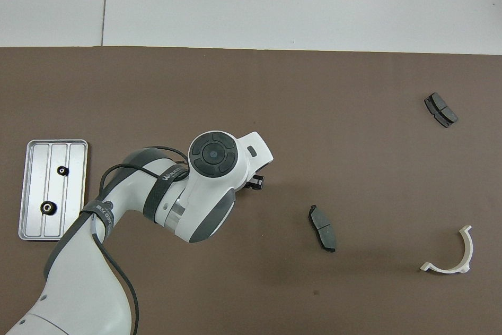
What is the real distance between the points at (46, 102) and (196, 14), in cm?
43.9
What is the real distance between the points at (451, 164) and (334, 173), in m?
0.290
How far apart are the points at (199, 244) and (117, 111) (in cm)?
38.4
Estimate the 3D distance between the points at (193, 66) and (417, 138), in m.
0.590
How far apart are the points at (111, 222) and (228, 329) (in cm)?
44.5
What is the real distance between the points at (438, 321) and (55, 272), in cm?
81.2
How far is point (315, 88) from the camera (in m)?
0.923
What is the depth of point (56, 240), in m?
0.850
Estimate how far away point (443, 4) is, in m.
0.966
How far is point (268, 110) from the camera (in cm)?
90.6
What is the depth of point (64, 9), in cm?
94.8
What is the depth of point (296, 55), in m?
0.928
